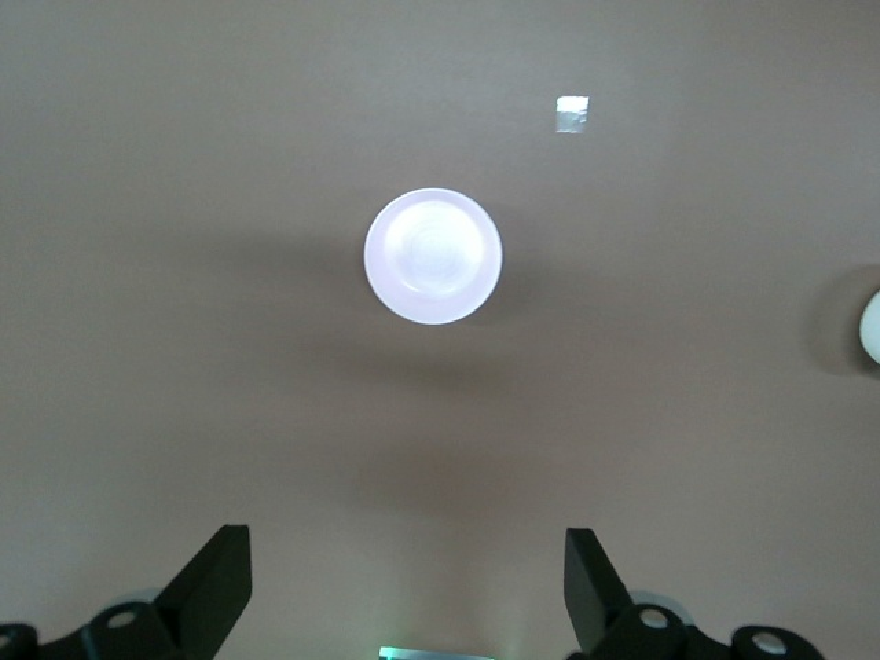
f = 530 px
gripper advance to level with the pink bowl at pixel (433, 256) (inches) = 14
EE-frame vertical error the pink bowl at pixel (433, 256) (inches; positive means down) = -4
